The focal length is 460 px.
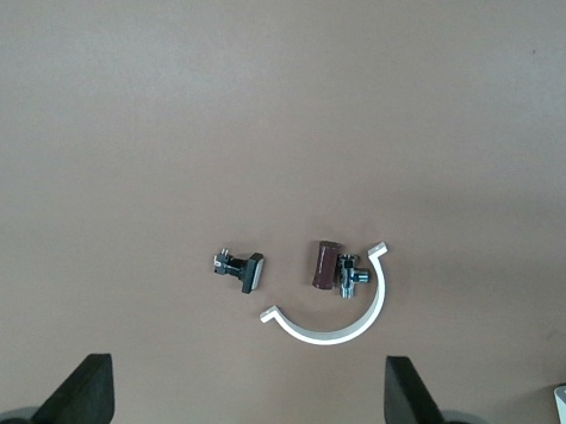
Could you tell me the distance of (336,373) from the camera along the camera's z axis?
0.675 meters

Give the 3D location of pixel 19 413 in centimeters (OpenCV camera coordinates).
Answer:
(-39.7, 30.4, 68.8)

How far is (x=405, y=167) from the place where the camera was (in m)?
0.610

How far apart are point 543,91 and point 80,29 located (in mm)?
602

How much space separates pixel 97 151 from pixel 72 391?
558 millimetres

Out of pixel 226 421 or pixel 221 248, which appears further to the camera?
pixel 226 421

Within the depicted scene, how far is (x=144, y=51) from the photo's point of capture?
23.54 inches

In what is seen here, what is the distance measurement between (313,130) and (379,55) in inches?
4.92

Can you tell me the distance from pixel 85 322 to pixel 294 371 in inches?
12.54

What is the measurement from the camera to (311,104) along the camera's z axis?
1.971ft

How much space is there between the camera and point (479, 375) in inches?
26.16

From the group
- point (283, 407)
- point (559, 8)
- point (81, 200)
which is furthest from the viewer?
point (283, 407)

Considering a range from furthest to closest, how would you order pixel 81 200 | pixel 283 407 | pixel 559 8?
pixel 283 407, pixel 81 200, pixel 559 8

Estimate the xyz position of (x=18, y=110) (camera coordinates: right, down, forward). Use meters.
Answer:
(-0.362, -0.139, 0.622)

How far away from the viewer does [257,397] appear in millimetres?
690

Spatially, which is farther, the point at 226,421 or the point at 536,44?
the point at 226,421

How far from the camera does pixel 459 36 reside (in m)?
0.574

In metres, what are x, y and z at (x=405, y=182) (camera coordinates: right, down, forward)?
(0.163, -0.039, 0.615)

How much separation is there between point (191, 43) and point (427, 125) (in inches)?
12.74

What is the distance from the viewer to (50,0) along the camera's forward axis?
1.938 ft

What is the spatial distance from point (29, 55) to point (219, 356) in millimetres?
494

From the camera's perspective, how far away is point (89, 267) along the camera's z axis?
0.663m

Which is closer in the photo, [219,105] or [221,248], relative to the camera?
[219,105]
